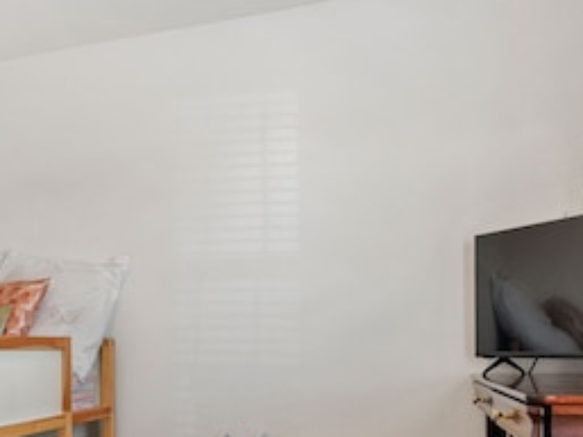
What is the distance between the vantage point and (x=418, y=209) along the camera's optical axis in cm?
264

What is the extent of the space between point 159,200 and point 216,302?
46cm

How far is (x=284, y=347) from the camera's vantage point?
2.61 meters

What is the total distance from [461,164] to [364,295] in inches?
21.0

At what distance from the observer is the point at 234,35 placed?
284 cm

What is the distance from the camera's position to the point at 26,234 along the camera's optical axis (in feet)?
9.34

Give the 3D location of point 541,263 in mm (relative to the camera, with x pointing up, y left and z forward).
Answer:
(-144, -679, 2258)

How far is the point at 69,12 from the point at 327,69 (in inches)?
38.0

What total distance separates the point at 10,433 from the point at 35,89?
5.19ft

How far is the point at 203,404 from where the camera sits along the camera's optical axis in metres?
2.62

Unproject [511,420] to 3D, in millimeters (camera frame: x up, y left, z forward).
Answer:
(-438, -456, 1639)

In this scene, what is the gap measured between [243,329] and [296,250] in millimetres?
342

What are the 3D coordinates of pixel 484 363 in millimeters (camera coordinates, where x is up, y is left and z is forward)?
(-486, -609, 2516)

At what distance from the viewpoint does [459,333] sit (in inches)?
100

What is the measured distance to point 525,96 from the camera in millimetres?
2654

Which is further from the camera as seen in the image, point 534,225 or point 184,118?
point 184,118

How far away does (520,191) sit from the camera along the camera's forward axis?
2.61 m

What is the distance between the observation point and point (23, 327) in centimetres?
245

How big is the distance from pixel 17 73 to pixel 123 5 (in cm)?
64
